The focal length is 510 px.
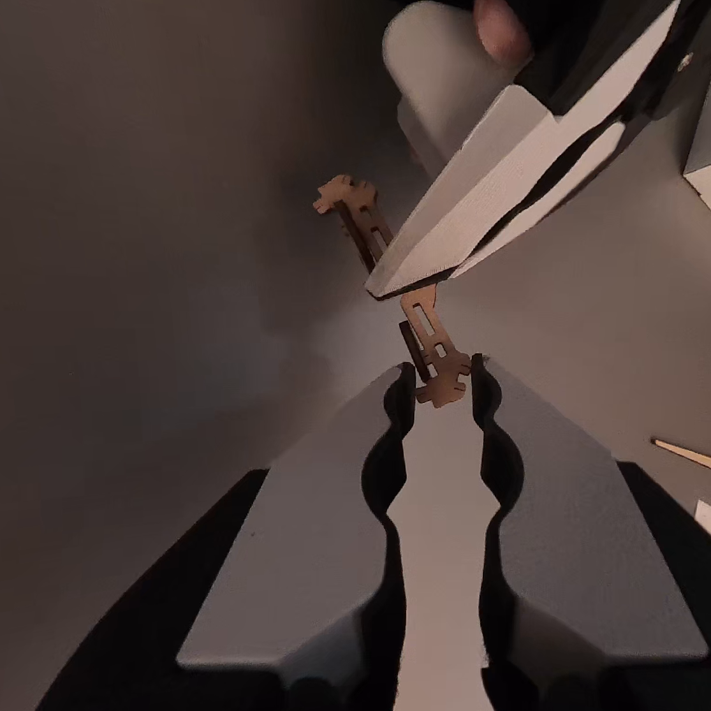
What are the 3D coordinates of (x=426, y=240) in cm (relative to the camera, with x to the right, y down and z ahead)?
(2.2, -3.0, 14.0)

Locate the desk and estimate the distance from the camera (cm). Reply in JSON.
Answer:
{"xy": [102, 195], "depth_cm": 17.2}

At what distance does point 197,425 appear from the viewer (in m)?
0.173

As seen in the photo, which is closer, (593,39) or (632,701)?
(632,701)

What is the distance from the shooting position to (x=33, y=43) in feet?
0.558

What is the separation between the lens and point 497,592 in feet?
0.224

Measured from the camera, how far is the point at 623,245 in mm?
251

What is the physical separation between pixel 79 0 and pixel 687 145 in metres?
0.285

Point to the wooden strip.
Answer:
[424,321]

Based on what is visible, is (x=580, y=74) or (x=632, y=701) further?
(x=580, y=74)

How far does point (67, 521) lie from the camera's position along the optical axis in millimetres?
159

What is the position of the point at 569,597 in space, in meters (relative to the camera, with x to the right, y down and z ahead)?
(0.030, 0.034, 0.063)

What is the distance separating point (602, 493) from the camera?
0.261ft

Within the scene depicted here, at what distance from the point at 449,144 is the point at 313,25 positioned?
90 mm

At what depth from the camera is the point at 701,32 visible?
13.5 centimetres

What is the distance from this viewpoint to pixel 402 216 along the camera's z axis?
0.206 meters

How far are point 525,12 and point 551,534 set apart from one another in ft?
0.410

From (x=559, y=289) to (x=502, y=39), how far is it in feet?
0.409
